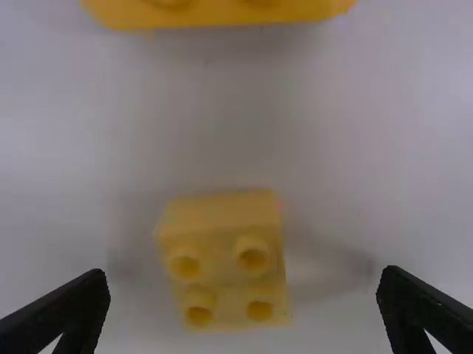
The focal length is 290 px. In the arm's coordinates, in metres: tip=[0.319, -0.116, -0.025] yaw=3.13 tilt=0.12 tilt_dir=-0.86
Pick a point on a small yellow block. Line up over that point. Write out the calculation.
Small yellow block: pixel (225, 258)
Spot straight below the gripper: (244, 284)
Error right in the image ≈ -0.002 m
Error up in the image ≈ 0.024 m
Image right, in the arm's axes = (cos(yaw), sin(yaw)) = (cos(3.13), sin(3.13)) = (-1.000, 0.012)
Image up, in the arm's axes = (-sin(yaw), cos(yaw)) = (-0.012, -1.000)
Move = error right × image right + error up × image up = -0.002 × (-1.000, 0.012) + 0.024 × (-0.012, -1.000) = (0.002, -0.024) m
Goal = tip + move = (0.319, -0.116) + (0.002, -0.024) = (0.321, -0.140) m
Distance to move = √(0.002² + (-0.024)²) = 0.024 m
Already lined up (within 0.02 m)? 0.024 ≥ 0.02, so no
